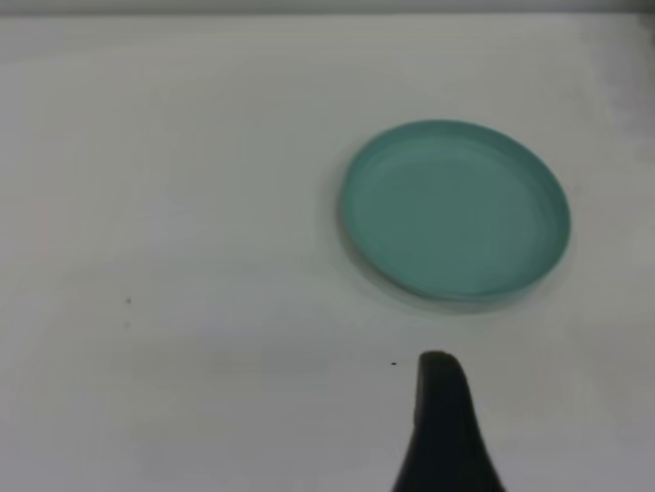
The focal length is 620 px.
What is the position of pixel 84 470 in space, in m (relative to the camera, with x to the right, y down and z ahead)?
(-0.165, 0.144, 0.419)

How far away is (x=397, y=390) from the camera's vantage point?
18.28 inches

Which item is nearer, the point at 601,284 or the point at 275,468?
the point at 275,468

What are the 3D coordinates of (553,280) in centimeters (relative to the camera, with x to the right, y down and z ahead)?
(18.2, 2.2, 52.5)

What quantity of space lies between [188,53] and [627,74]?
0.462 m

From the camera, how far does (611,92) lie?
0.655 meters

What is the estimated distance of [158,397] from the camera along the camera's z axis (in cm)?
44.9

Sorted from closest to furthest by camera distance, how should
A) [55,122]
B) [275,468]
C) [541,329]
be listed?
[275,468] → [541,329] → [55,122]

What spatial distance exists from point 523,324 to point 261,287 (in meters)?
0.211

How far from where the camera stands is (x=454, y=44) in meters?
0.681

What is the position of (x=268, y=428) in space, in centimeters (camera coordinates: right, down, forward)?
(-4.6, 12.3, 44.2)

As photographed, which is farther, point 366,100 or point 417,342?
point 366,100

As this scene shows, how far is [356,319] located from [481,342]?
0.099 metres

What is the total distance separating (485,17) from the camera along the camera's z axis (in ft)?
2.324

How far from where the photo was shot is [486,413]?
0.459m

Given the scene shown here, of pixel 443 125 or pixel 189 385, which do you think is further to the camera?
pixel 443 125

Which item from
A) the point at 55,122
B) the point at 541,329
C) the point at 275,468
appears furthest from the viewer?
the point at 55,122

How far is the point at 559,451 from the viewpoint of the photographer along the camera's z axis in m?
0.448

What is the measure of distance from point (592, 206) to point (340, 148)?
235 mm

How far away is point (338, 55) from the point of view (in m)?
0.660

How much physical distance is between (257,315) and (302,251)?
69 mm

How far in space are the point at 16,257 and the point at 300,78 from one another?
31.4 cm

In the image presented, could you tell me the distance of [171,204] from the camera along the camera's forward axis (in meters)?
0.543
